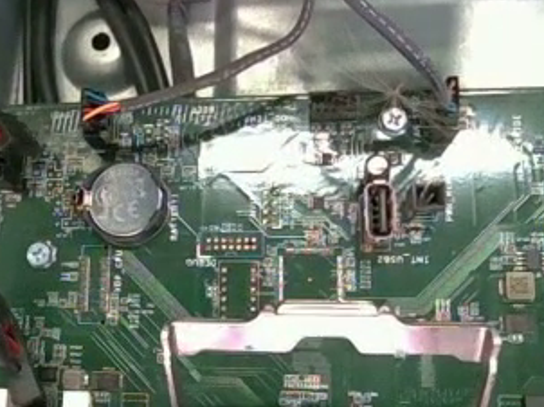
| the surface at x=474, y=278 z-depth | 184 mm |
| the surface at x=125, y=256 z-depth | 187 mm |
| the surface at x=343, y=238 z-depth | 187 mm |
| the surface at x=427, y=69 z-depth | 146 mm |
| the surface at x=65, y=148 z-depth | 195 mm |
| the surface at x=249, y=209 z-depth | 190 mm |
